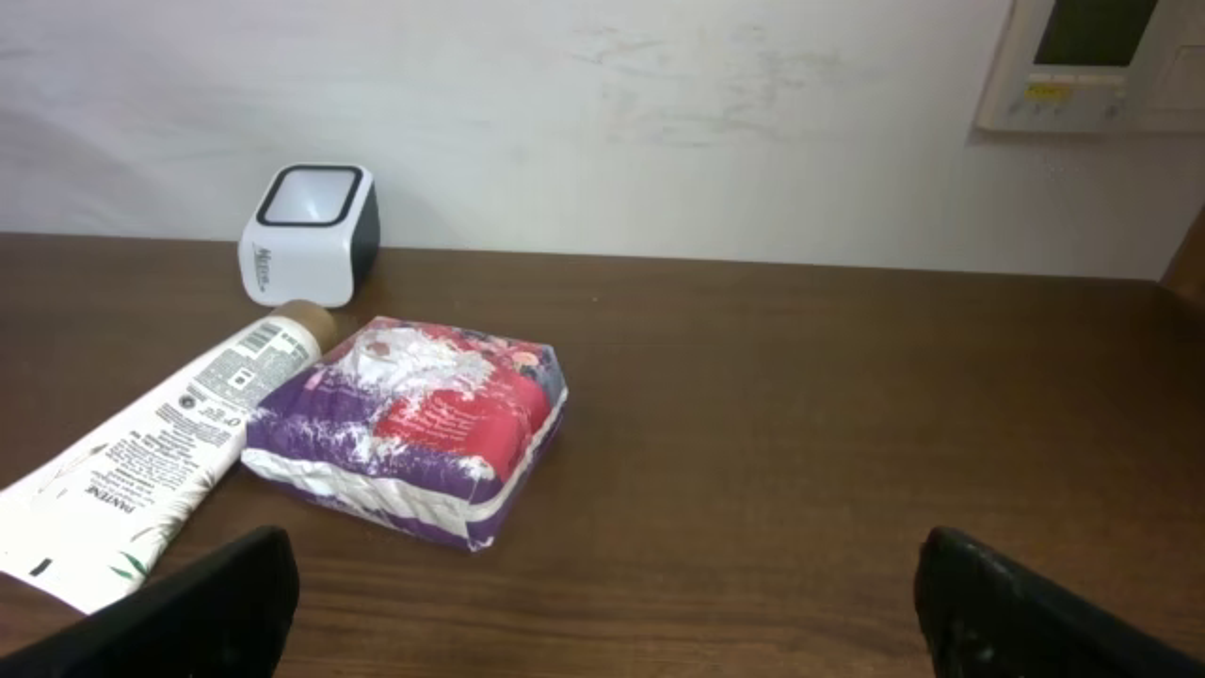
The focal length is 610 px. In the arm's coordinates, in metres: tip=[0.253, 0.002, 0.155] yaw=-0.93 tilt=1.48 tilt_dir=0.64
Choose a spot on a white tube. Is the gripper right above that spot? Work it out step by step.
White tube: at (95, 515)
Where the gripper would land: below the image
Offset right in the image ≈ -0.222 m
Offset up in the image ≈ 0.128 m
Image right, in the arm's axes = (cos(yaw), sin(yaw)) = (cos(-0.93), sin(-0.93)) = (0.598, -0.802)
Image up, in the arm's axes = (-sin(yaw), cos(yaw)) = (0.802, 0.598)
Move = offset right × image right + offset up × image up = -0.222 × (0.598, -0.802) + 0.128 × (0.802, 0.598) = (-0.030, 0.255) m
Target = tip + move = (0.253, 0.002) + (-0.030, 0.255) = (0.223, 0.257) m
Length of the move = √((-0.030)² + 0.255²) = 0.257 m
Lined up (within 0.02 m)? 0.257 ≥ 0.02, so no
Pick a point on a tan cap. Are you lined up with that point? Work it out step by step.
Tan cap: at (304, 311)
Where the gripper would land: below the image
Offset right in the image ≈ -0.194 m
Offset up in the image ≈ 0.292 m
Image right, in the arm's axes = (cos(yaw), sin(yaw)) = (cos(-0.93), sin(-0.93)) = (0.598, -0.802)
Image up, in the arm's axes = (-sin(yaw), cos(yaw)) = (0.802, 0.598)
Move = offset right × image right + offset up × image up = -0.194 × (0.598, -0.802) + 0.292 × (0.802, 0.598) = (0.118, 0.330) m
Target = tip + move = (0.253, 0.002) + (0.118, 0.330) = (0.371, 0.332) m
Length of the move = √(0.118² + 0.330²) = 0.350 m
Lined up (within 0.02 m)? 0.350 ≥ 0.02, so no
